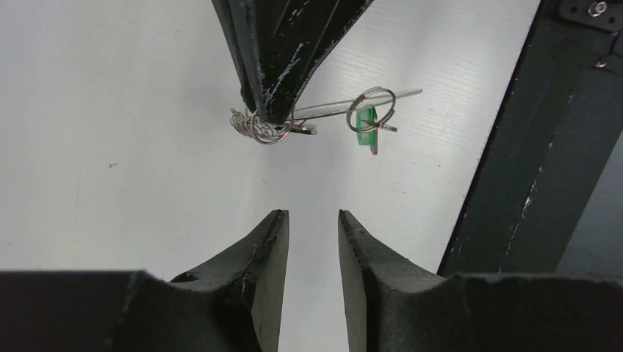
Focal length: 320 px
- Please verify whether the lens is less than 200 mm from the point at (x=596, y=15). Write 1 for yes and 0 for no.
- 0
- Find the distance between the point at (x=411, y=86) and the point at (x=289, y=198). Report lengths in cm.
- 18.3 cm
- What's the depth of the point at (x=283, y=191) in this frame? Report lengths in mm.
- 374 mm
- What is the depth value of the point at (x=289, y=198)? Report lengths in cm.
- 37.5 cm
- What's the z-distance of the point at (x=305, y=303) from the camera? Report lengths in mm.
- 404 mm
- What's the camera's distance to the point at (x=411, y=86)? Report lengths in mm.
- 343 mm
